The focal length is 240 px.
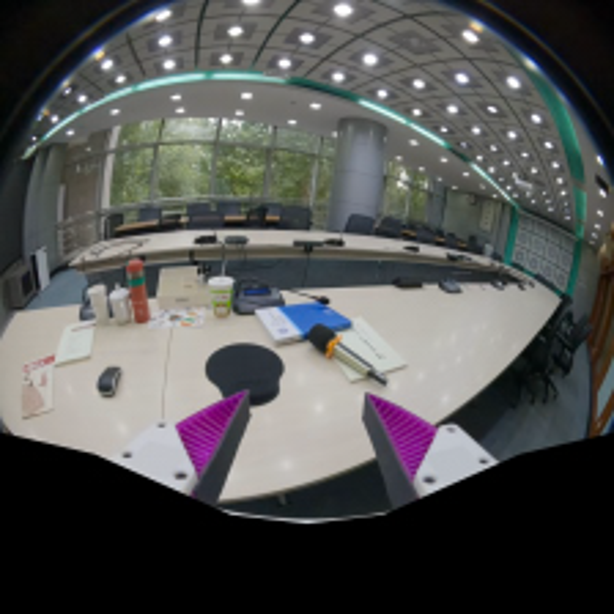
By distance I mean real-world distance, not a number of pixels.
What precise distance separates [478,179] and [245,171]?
6.783 metres

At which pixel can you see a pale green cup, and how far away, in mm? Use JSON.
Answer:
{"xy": [223, 294], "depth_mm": 777}

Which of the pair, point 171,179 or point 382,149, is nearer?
point 382,149

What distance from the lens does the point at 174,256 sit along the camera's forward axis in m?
1.700

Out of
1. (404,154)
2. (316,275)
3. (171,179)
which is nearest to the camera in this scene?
(316,275)

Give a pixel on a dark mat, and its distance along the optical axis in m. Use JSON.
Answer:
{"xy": [250, 365], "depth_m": 0.615}

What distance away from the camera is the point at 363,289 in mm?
1282

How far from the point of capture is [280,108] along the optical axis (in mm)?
3389

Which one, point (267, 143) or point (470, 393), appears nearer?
point (470, 393)

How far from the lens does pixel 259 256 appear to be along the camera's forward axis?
200.7 cm

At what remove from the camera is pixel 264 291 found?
0.953 metres

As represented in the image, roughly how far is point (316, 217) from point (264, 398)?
624.7cm

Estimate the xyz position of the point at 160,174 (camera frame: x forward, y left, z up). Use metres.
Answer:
(3.957, 3.277, 2.944)

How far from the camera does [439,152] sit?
4.221 meters

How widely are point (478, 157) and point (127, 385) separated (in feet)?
22.681

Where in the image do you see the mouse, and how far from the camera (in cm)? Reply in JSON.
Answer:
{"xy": [111, 382], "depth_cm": 40.7}

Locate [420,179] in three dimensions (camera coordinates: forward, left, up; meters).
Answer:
(6.937, -4.013, 4.486)

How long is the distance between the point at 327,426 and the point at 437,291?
1.310 meters

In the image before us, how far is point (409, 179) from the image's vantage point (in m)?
6.732

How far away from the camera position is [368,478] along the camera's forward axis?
1.083 meters

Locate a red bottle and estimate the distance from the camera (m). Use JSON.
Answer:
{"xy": [138, 291], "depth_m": 0.666}
